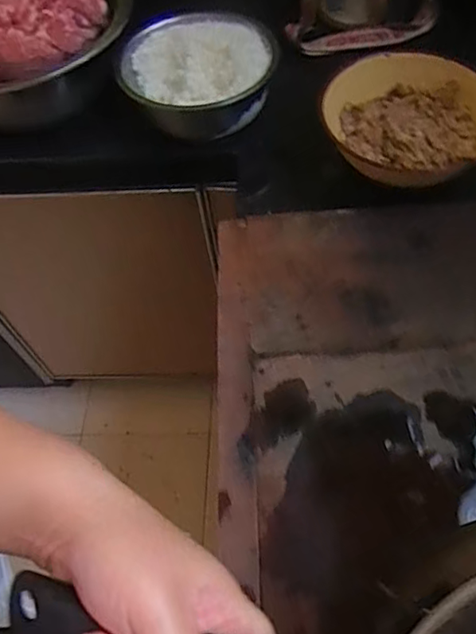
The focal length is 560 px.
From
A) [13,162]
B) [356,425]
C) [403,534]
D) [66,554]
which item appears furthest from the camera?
[13,162]

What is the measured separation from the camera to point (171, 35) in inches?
26.01

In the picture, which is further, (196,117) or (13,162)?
(13,162)

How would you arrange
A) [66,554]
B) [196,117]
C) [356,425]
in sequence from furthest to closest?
1. [196,117]
2. [356,425]
3. [66,554]

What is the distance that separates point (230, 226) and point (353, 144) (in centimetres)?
16.6

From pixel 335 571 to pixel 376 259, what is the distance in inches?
10.56

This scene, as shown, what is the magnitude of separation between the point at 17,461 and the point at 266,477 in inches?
7.92

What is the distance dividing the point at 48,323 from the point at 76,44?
58.8 centimetres

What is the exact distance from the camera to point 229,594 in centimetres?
25.9

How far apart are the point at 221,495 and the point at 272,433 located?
0.06m

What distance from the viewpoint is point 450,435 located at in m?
0.43

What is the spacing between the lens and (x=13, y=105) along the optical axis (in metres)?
0.62

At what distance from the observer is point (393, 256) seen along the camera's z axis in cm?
51.8

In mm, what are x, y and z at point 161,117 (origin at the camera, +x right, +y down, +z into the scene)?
(-84, -223, 615)

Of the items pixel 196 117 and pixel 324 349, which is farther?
pixel 196 117

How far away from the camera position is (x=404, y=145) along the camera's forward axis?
1.840 ft

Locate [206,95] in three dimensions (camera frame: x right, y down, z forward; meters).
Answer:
(-0.035, -0.253, 0.623)

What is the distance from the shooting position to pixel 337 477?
1.376ft

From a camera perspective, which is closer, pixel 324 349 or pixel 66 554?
pixel 66 554

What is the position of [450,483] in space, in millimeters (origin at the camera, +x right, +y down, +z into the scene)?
(157, 123, 413)

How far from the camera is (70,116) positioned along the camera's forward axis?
2.147ft

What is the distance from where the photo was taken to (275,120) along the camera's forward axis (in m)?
0.67

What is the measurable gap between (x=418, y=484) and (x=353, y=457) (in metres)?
0.05
